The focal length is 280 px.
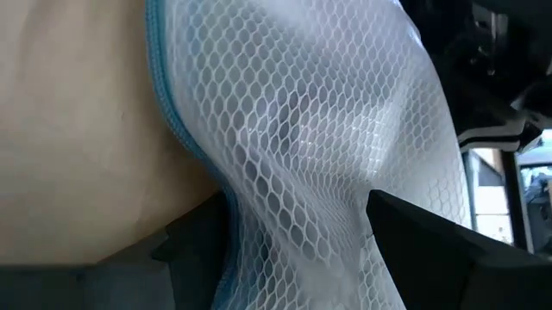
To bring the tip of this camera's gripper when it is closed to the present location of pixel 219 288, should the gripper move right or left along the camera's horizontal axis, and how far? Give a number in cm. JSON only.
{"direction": "left", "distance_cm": 3.0}

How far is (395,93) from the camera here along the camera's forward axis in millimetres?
124

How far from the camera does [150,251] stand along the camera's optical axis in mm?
61

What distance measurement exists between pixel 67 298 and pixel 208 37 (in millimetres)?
79

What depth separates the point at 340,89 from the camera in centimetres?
11.1

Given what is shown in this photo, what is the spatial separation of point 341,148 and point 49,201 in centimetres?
9.4

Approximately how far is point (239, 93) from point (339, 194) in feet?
0.180

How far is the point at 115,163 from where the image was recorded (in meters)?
0.082

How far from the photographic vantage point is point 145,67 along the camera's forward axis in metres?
0.092

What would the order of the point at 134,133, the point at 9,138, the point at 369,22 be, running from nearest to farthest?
the point at 9,138
the point at 134,133
the point at 369,22

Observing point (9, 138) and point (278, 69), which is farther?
point (278, 69)

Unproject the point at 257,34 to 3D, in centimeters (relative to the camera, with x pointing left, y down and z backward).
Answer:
(0.7, -4.1, -9.4)

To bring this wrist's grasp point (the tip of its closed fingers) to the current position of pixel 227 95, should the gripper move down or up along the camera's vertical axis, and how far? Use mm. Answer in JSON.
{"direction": "up", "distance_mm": 38}

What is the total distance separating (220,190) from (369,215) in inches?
2.25

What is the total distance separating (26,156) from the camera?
2.67 inches

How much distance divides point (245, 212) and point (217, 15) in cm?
6.5

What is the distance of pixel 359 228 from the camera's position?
0.363ft

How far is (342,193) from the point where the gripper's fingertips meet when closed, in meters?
0.016

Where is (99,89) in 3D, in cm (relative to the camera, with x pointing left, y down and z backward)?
(5.2, -2.0, -8.1)

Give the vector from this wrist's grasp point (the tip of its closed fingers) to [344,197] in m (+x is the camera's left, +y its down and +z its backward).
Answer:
(-0.016, -0.002, -0.002)

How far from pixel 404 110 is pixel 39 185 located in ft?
0.437

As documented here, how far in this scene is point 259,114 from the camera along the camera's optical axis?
9.3 centimetres

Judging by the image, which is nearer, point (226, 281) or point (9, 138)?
point (9, 138)

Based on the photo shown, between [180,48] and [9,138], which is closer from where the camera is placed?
[9,138]

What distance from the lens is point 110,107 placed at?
8.3cm

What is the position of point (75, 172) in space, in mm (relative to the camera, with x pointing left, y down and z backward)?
(54, 4, -74)

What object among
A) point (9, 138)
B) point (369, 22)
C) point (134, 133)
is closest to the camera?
point (9, 138)
